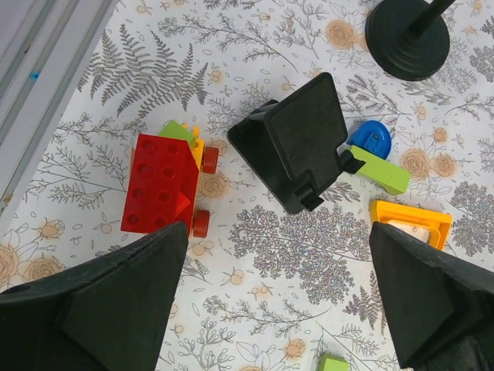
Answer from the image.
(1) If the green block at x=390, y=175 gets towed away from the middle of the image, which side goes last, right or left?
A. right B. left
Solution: B.
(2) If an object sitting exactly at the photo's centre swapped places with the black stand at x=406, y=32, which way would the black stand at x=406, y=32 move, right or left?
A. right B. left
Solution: B.
